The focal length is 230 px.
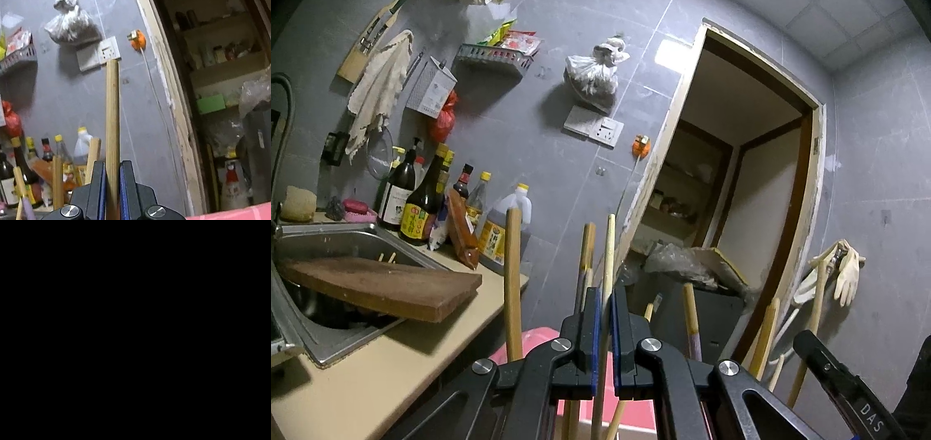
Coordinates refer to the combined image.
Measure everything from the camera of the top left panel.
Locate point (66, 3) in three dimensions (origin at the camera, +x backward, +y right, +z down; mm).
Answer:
(-766, -253, -409)

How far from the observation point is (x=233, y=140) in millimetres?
1827

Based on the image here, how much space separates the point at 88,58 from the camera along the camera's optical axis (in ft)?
2.722

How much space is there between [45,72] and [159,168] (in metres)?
0.615

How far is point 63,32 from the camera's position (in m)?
0.765

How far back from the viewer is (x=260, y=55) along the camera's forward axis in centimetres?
177.7

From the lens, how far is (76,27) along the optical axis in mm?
759

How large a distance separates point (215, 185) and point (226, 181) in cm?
9.6

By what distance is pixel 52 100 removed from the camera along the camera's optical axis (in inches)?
35.41

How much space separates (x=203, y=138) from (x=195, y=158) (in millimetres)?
807

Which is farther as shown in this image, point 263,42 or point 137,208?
point 263,42

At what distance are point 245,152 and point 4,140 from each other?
151.6 centimetres

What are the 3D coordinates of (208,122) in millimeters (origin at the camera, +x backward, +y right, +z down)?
(-1926, 644, 108)

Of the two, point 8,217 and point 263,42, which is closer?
point 8,217

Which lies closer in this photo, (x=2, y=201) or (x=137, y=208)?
(x=137, y=208)

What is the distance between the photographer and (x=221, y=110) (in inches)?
73.45

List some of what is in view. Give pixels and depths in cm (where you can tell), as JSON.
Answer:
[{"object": "thicker wooden stick", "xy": [112, 117]}, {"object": "open doorway", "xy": [221, 48], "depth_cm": 189.2}]

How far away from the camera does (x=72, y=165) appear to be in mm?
845
